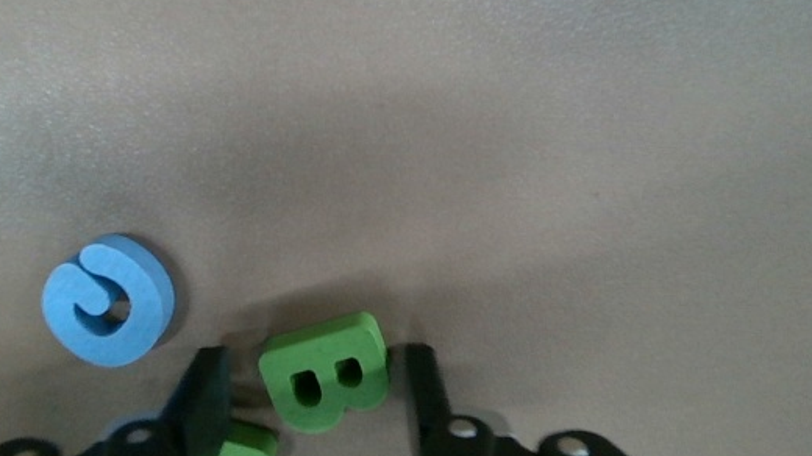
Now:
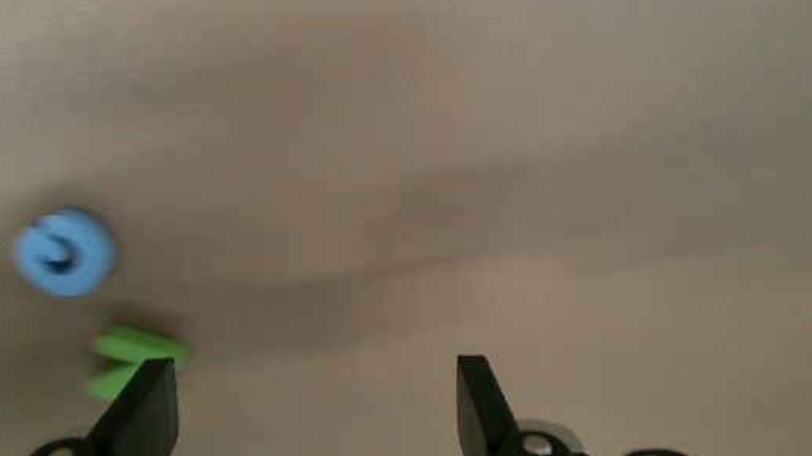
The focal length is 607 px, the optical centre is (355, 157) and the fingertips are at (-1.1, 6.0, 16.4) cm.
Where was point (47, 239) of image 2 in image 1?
[85, 281]
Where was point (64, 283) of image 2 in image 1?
[110, 347]
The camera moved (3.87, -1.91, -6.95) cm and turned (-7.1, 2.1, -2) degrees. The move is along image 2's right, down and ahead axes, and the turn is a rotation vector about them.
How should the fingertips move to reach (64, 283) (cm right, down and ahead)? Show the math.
In image 1: (110, 347)
Lens distortion: small
With the camera's turn undone = (110, 347) rotated by (7.1, -2.1, 2) degrees = (86, 261)
Parallax in x = 86 - 64 = 22 px
Pixels from centre = 86 - 355 = -269 px
Depth = (focal length * move right - pixels from centre * move ahead) / parallax = (607 * 3.87 - (-269) * (-6.95)) / 22 = (2349.09 - 1869.55) / 22 = 479.54 / 22 = 21.8 cm
Right of the camera = (x - centre x) * depth / focal length = (64 - 355) * 21.8 / 607 = -10.5 cm
Down from the camera = (y - centre y) * depth / focal length = (283 - 157) * 21.8 / 607 = 4.5 cm
Offset = (right, down, depth) - fingertips = (-10.5, 4.5, 21.8) - (-1.1, 6.0, 16.4) = (-9.4, -1.5, 5.4) cm
Would closing now pinch that exact spot? no
